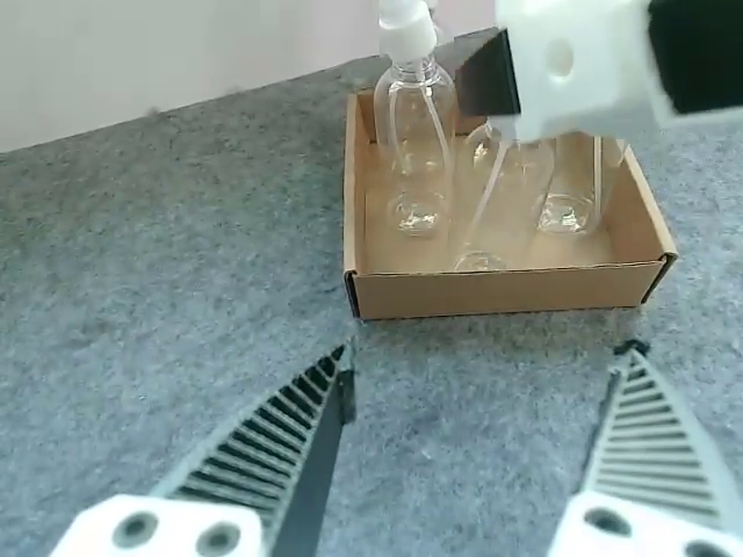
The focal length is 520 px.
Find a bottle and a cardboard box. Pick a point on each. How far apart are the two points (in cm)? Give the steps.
Bottle: pixel (413, 93), depth ≈ 24.8 cm
Cardboard box: pixel (612, 267), depth ≈ 23.9 cm
Offset in the image plane ≈ 12.2 cm
Depth offset = 24.8 − 23.9 = 0.9 cm
Straight-line distance = √(offset in the image plane² + depth offset²) = √(12.2² + 0.9²) = 12.2 cm
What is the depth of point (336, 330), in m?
0.278
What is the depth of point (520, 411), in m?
0.242
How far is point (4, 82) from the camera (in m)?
0.373
